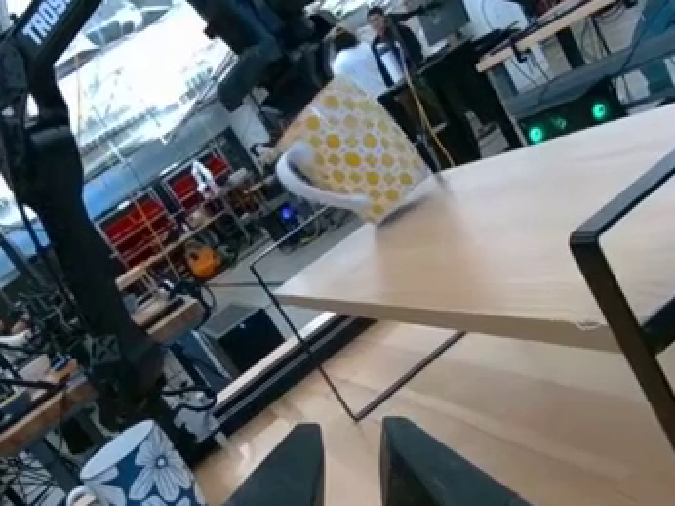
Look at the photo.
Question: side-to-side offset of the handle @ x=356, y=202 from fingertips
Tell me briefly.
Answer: It's 4.4 cm right.

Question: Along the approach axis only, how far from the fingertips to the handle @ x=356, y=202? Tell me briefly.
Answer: The handle @ x=356, y=202: 42.7 cm.

